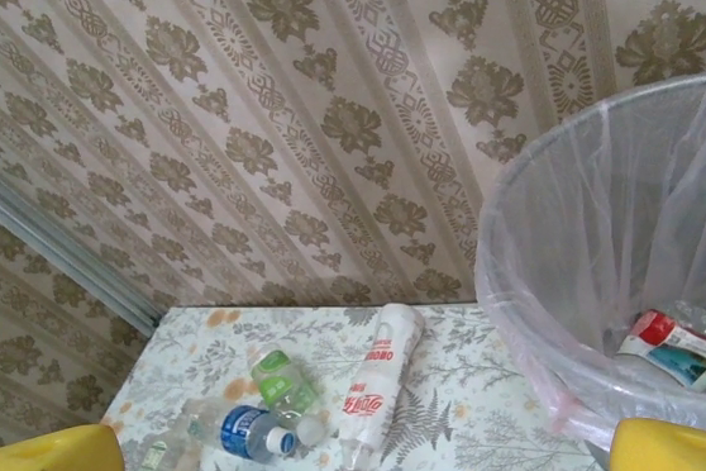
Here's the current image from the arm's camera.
Distance of the bin at <625, 213> from the lens?
(A) 434 mm (B) 796 mm
A
Is the bin at <625, 213> right of the gripper or left of it?
(A) left (B) right
B
